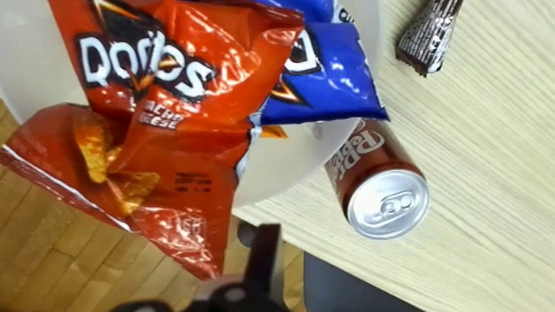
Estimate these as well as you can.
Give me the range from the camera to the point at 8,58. 29.4 cm
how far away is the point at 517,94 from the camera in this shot 40.5 cm
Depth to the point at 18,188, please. 118.9 cm
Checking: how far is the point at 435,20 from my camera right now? 35.9 cm
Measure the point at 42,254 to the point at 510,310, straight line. 111.7 cm
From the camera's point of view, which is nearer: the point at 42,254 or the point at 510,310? The point at 510,310
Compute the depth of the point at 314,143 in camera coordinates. 32.4 cm
